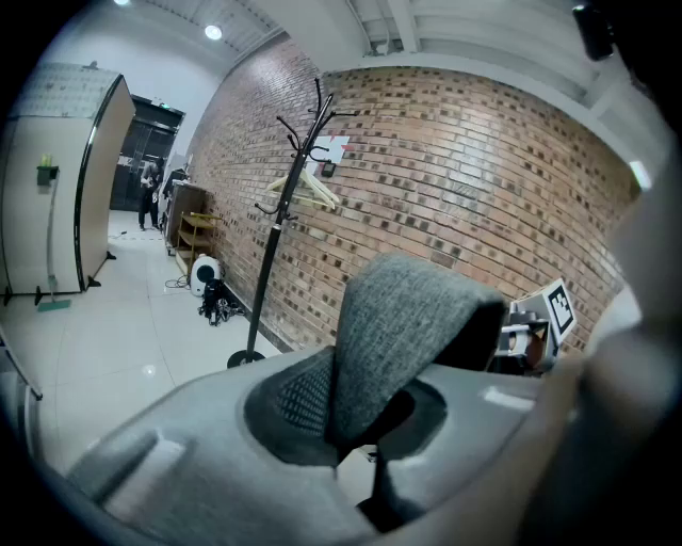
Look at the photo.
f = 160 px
Input: What distance separates the coat rack at (x=272, y=241) from the camera (m)?
Output: As far as I can tell, the coat rack at (x=272, y=241) is 0.75 m from the camera.
Input: Which one is farther, camera-wise: the spot at pixel (x=387, y=139) or the spot at pixel (x=227, y=161)?
Output: Of the spot at pixel (x=387, y=139) and the spot at pixel (x=227, y=161), the one sitting further away is the spot at pixel (x=227, y=161).
Input: Between the spot at pixel (x=439, y=233) and the spot at pixel (x=192, y=270), what's closest to the camera?
Output: In the comparison between the spot at pixel (x=439, y=233) and the spot at pixel (x=192, y=270), the closer to the camera is the spot at pixel (x=439, y=233).
Input: Tell me the distance from the camera to the spot at pixel (x=242, y=225). In m, please.
Output: The camera is separated from the spot at pixel (x=242, y=225) by 1.41 m.
